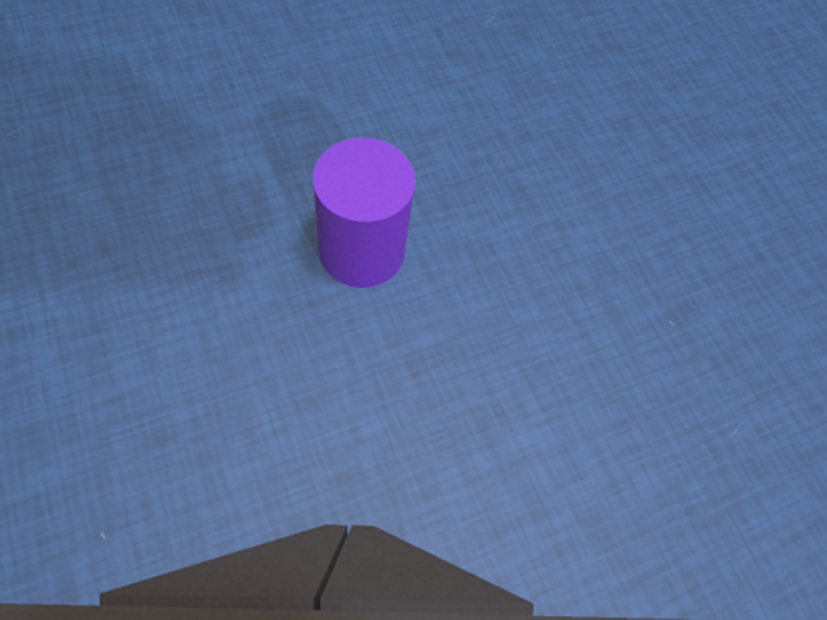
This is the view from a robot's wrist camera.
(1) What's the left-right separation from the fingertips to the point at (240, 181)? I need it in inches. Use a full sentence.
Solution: Measured left/right from the fingertips, the point at (240, 181) sits 2.2 in to the left.
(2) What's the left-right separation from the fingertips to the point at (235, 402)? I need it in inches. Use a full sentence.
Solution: Measured left/right from the fingertips, the point at (235, 402) sits 1.9 in to the left.
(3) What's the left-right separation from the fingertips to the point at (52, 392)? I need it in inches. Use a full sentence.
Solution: Measured left/right from the fingertips, the point at (52, 392) sits 4.2 in to the left.
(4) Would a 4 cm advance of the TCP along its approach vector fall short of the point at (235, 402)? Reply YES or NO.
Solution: YES.
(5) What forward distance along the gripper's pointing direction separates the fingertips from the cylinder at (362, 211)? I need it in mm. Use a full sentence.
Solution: The remaining forward travel before the fingers are even with the cylinder at (362, 211) is 96 mm.
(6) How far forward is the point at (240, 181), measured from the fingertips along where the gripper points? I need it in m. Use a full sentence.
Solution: The point at (240, 181) lies ahead of the gripper tips, along the gripper axis, by 0.152 m.
